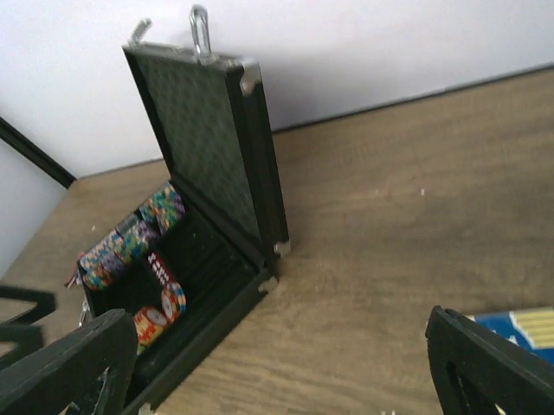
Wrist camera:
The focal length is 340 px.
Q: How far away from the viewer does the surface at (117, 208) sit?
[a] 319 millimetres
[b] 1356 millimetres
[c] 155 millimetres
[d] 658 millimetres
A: d
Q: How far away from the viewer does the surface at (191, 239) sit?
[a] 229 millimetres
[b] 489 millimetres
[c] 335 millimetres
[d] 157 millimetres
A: b
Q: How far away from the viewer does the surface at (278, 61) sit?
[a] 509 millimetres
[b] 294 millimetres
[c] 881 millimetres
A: a
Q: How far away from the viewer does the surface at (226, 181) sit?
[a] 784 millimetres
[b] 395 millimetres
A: b
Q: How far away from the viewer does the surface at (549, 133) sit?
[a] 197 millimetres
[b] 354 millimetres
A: b
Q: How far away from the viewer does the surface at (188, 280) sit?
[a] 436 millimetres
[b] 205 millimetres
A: a
